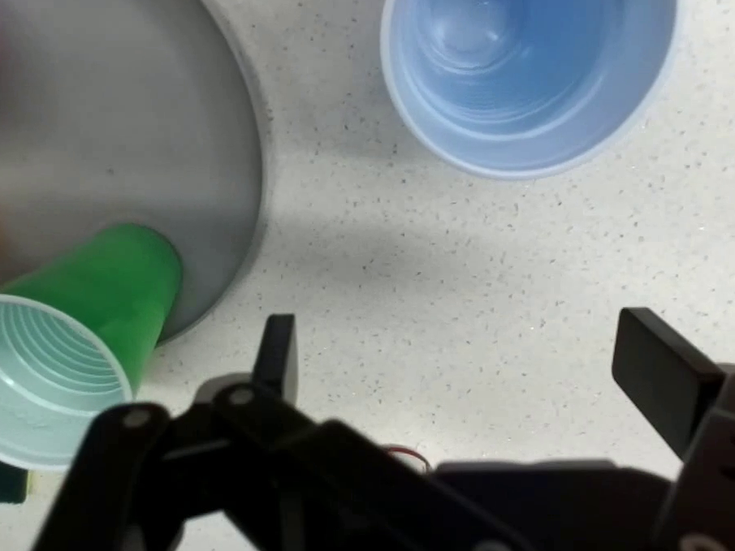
- the spot at (x=337, y=55) distance to camera: 11.8 inches
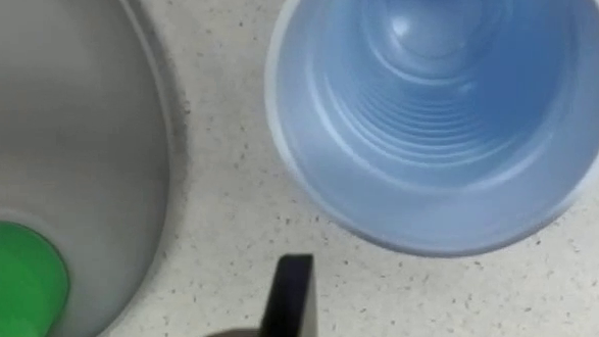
- the spot at (x=333, y=81) distance to camera: 9.7 inches
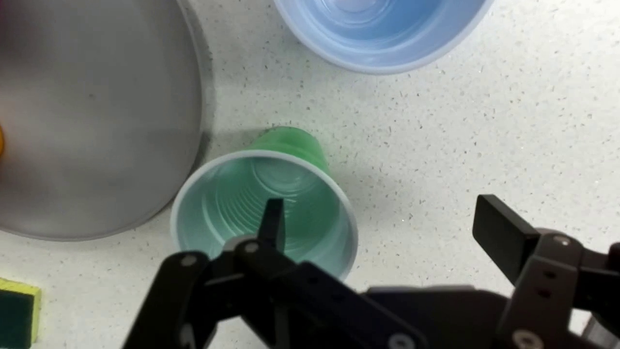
- the spot at (x=391, y=57) distance to camera: 6.4 inches
